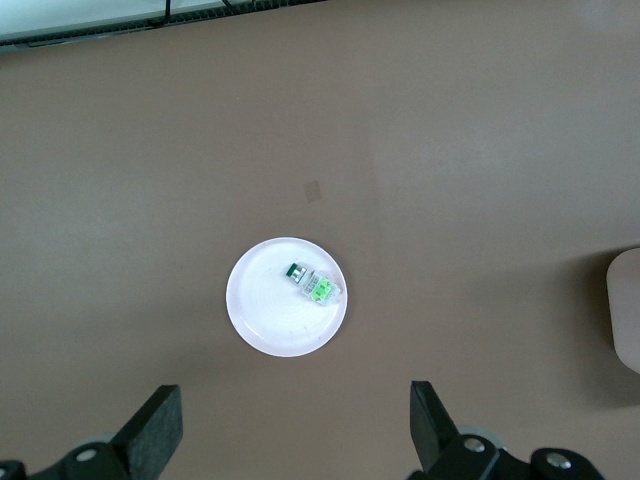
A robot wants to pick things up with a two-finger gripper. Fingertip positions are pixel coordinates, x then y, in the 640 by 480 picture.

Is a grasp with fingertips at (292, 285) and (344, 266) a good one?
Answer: Yes

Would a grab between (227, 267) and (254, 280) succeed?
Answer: Yes

